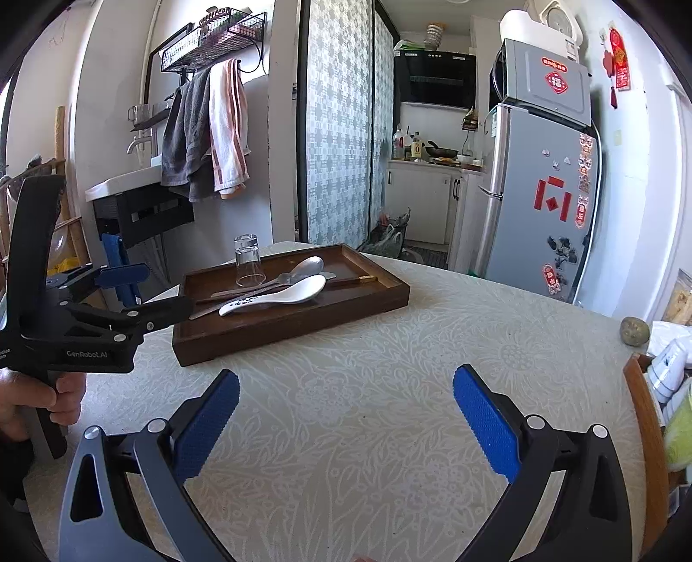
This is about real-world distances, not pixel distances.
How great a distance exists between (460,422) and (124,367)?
0.227 metres

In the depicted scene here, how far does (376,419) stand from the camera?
18.7cm

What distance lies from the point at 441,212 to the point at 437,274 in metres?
1.763

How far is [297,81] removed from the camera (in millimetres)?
725

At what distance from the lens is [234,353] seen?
247mm

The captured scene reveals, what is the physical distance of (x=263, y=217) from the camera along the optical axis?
768 mm

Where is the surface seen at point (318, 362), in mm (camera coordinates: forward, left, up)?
(241, 25, -66)

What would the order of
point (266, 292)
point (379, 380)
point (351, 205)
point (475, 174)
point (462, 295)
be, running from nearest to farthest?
1. point (379, 380)
2. point (266, 292)
3. point (462, 295)
4. point (475, 174)
5. point (351, 205)

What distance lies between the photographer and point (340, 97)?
40.64 inches

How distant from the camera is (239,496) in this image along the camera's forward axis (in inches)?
4.83

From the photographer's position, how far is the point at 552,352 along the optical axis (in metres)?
0.240

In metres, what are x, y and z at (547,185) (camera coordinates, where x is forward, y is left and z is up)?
(0.595, -0.624, 0.330)

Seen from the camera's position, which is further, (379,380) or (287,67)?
(287,67)

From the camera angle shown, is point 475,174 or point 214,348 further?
point 475,174

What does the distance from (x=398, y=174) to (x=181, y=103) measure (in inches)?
68.08

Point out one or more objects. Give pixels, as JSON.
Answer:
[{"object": "small round stone", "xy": [635, 332]}]

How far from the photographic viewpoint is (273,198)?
29.18 inches

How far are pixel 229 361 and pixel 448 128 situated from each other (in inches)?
100.51
